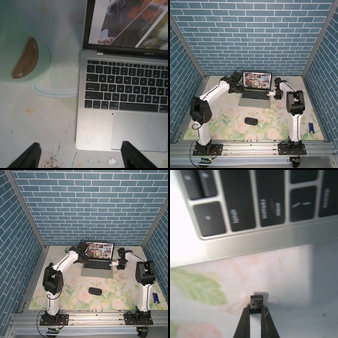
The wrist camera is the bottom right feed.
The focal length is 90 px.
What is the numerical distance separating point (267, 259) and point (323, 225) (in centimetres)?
4.5

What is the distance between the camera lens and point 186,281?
0.260 ft

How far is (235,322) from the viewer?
4.08 inches

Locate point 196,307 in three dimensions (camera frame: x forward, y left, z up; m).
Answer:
(0.091, 0.057, -0.049)

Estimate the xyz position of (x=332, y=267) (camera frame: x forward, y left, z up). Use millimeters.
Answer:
(87, -72, -11)

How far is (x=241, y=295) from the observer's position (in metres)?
0.09

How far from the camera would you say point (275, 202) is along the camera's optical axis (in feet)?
0.19

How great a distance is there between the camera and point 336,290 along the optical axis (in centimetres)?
9.9

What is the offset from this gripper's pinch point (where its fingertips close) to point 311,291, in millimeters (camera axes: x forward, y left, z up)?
(3, -59, 18)

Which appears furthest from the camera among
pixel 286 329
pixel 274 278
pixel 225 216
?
pixel 286 329

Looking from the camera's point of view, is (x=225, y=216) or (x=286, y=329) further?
(x=286, y=329)

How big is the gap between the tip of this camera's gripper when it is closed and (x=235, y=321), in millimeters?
27

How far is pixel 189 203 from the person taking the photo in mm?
55

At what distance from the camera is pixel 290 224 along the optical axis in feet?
0.21

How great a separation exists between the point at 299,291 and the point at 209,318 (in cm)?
9.8

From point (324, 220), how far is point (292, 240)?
23 mm

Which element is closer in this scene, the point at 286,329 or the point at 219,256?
the point at 219,256

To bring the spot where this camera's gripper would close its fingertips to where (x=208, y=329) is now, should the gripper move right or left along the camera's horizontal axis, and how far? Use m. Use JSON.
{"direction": "left", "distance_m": 0.051}

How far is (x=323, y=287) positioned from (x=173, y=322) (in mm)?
159

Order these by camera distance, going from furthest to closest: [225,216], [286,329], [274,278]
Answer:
[286,329], [274,278], [225,216]

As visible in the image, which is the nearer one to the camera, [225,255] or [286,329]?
[225,255]

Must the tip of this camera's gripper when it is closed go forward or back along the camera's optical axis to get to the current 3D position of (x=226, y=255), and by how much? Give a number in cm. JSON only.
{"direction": "back", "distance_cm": 2.6}

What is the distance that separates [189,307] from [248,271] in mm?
68

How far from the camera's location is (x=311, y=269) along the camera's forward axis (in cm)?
8.6

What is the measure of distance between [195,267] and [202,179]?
0.06 meters

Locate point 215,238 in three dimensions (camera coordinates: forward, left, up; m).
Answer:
(0.062, 0.025, 0.009)

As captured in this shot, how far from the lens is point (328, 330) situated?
12.5 centimetres
